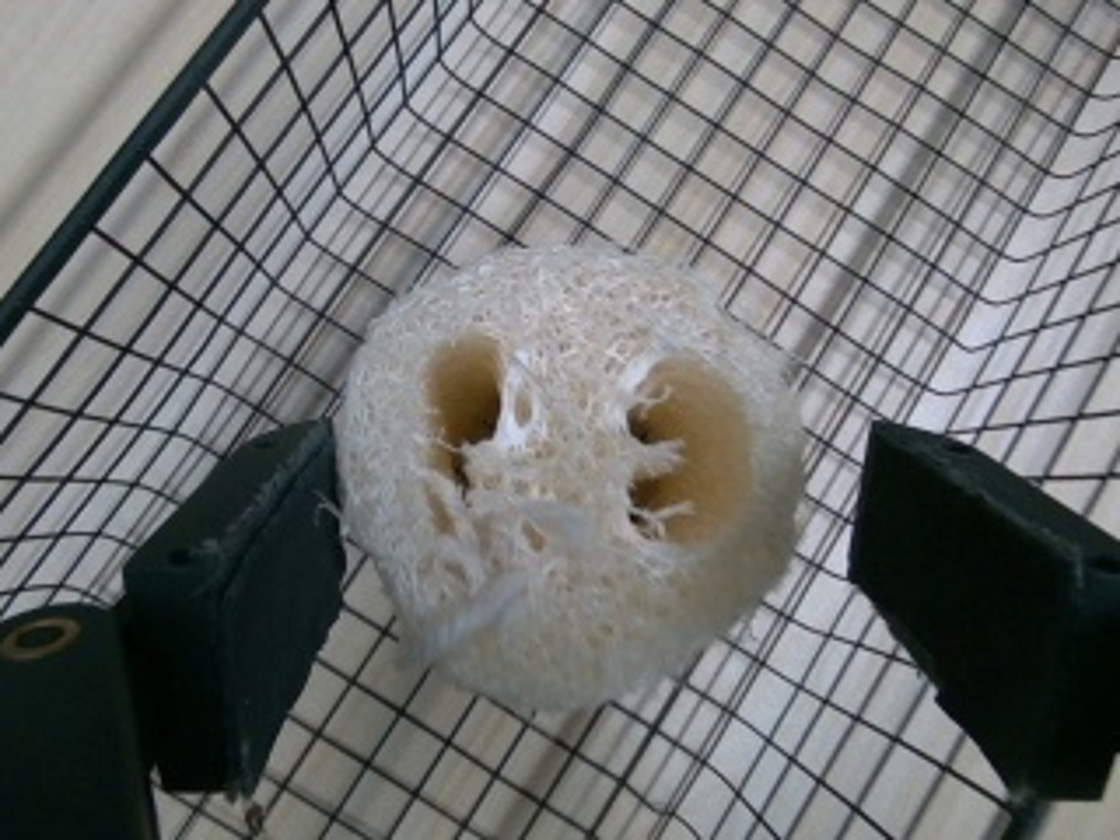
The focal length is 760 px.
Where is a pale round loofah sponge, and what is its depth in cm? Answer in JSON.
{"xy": [572, 432], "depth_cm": 9.6}
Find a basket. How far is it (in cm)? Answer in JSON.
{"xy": [950, 180], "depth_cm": 19.1}
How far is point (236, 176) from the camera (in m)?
0.176
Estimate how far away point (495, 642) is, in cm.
8.9
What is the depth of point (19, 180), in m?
0.172
